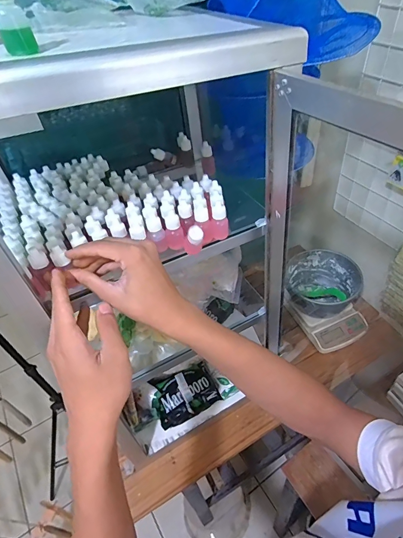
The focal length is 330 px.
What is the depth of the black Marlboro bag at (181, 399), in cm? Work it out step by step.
Endpoints: (152, 407), (217, 382)
True size ≈ 14.9 cm
Size in the image = √((217 - 152)² + (407 - 382)²) = 70 px
Depth = focal length · true size / size in the image = 330 · 14.9 / 70 = 70.2 cm
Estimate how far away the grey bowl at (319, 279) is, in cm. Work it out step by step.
Endpoints: (284, 284), (363, 284)
True size ≈ 21.3 cm
Size in the image = 363 - 284 = 79 px
Depth = focal length · true size / size in the image = 330 · 21.3 / 79 = 89.0 cm
